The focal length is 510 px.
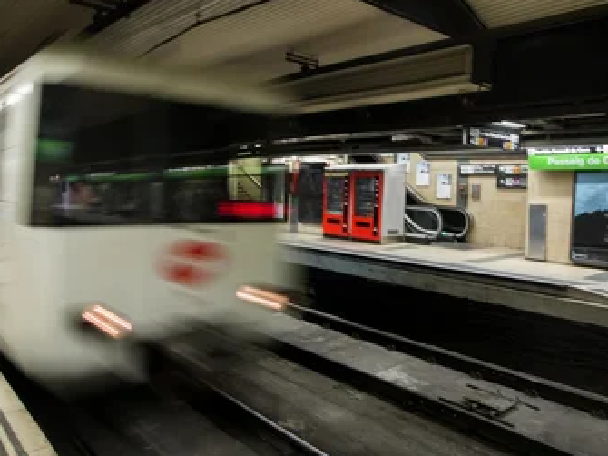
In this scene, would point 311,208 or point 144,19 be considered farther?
point 311,208

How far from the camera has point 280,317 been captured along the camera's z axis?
8.40 m

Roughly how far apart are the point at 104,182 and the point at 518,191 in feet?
39.2

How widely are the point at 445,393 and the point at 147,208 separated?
383cm

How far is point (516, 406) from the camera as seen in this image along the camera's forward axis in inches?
208

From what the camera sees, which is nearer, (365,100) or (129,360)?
(129,360)

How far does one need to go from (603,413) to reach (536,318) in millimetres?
2994

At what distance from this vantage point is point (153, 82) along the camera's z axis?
3.85 metres

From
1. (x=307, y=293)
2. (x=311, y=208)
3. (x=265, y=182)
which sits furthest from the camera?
(x=311, y=208)

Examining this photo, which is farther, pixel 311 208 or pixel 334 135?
pixel 311 208

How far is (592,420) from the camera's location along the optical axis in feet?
16.5

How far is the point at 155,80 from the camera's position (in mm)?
3860

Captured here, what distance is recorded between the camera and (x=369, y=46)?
6.03 m

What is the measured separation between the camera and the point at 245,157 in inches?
170

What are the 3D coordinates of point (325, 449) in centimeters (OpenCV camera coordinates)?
(21, 187, 435)

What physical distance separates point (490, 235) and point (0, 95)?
40.9ft

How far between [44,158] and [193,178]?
40.1 inches

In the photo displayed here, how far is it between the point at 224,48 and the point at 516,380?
18.3 ft

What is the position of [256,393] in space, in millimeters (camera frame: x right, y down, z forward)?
(-462, 1726, 5468)

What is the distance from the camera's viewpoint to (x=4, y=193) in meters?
3.88

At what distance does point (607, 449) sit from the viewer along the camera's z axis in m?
4.41

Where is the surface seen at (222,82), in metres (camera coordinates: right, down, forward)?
(-0.63, -1.17, 4.14)

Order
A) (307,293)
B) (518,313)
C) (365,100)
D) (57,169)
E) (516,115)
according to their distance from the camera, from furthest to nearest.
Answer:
(307,293) → (518,313) → (365,100) → (516,115) → (57,169)
